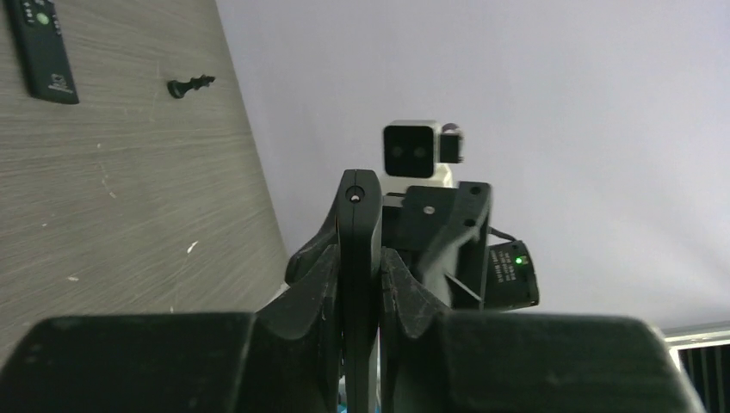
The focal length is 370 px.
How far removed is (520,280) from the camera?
293mm

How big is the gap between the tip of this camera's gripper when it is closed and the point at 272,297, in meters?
0.570

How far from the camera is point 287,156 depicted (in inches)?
30.04

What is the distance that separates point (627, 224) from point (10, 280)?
896 mm

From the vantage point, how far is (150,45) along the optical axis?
1.601 ft

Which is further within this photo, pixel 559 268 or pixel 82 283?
pixel 559 268

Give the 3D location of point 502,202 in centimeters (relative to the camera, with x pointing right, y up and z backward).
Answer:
(27.5, 0.9, -74.2)

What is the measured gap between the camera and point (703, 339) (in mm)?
720

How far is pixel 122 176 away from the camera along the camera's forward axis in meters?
0.399

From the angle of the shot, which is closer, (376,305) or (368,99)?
(376,305)

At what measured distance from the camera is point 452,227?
0.214 m

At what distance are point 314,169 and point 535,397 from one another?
751mm

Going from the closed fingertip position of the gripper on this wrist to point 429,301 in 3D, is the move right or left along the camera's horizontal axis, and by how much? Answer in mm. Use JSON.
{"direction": "right", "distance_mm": 19}

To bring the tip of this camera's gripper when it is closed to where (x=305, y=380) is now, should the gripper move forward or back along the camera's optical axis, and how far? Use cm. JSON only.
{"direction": "back", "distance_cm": 9.4}

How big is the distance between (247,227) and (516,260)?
0.471 meters

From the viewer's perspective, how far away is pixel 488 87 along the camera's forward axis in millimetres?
698

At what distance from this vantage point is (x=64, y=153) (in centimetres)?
33.8

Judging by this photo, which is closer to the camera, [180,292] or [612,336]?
[612,336]

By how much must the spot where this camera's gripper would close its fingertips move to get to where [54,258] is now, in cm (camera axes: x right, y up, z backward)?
(-25.8, -2.5, -16.1)

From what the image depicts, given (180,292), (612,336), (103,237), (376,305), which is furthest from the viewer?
(180,292)

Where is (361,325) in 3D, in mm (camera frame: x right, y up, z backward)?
(-1, -36, -113)

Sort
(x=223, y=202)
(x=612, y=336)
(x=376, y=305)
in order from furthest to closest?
1. (x=223, y=202)
2. (x=376, y=305)
3. (x=612, y=336)

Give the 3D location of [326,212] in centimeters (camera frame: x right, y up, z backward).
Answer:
(-8.0, -1.0, -78.4)

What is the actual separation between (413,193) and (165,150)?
36.3 centimetres

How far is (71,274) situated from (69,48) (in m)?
0.224

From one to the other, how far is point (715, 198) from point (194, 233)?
0.909 meters

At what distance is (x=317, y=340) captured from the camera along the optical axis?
65 millimetres
